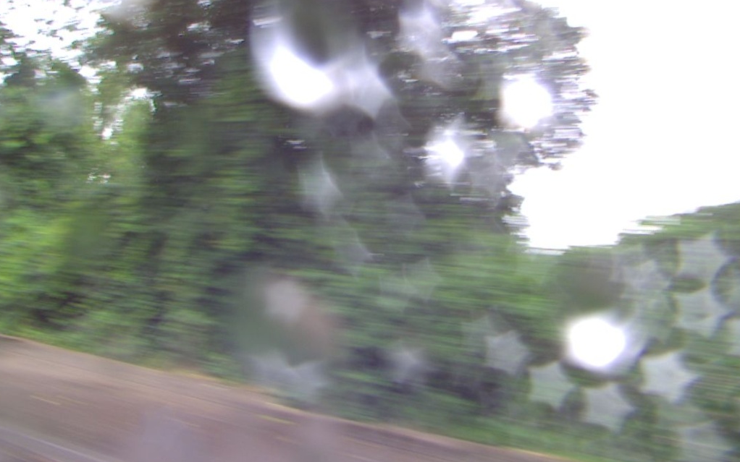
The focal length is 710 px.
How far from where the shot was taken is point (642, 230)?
882 cm

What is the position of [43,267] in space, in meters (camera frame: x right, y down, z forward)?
(-5.82, 0.65, 12.75)

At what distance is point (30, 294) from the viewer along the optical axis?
42.3 ft

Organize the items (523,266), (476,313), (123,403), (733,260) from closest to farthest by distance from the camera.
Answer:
(733,260), (123,403), (476,313), (523,266)

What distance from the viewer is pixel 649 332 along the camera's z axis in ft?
24.5

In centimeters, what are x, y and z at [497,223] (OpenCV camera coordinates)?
(182, -9, 1034)

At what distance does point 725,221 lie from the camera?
296 inches

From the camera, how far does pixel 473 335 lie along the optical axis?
8.34m

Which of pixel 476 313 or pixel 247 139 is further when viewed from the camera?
pixel 247 139

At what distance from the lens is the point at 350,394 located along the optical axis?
8.85 metres

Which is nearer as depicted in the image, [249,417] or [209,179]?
[249,417]

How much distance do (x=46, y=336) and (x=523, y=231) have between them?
28.0 feet

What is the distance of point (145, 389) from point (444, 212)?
4.68 meters

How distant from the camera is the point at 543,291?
28.5 ft

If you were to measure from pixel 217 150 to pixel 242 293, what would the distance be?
7.81 ft

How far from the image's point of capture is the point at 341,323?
897 cm

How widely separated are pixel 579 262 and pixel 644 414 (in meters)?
1.89

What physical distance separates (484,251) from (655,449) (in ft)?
10.1

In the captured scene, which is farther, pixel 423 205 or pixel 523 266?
pixel 423 205

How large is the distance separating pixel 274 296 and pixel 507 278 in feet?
11.2

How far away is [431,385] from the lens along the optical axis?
29.3 ft

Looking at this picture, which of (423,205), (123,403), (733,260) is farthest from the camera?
(423,205)

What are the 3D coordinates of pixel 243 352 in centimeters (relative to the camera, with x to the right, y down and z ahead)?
(-194, 180, 1085)
